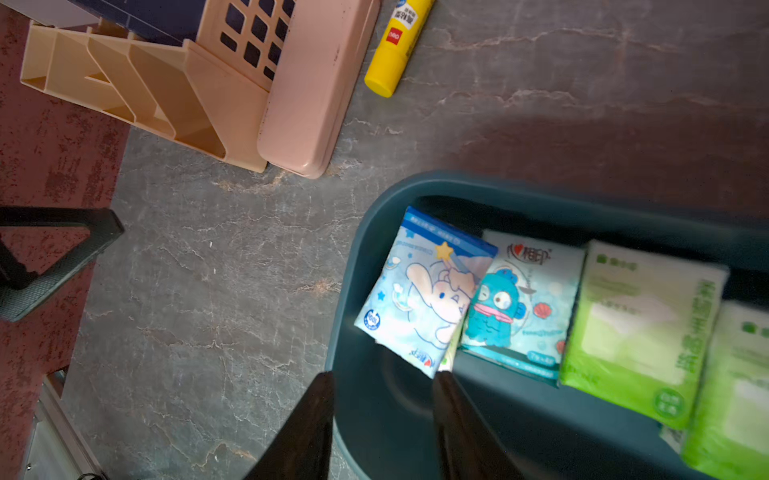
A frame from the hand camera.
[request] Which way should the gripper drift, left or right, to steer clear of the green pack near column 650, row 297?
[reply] left
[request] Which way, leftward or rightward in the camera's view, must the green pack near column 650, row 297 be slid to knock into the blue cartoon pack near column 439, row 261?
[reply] leftward
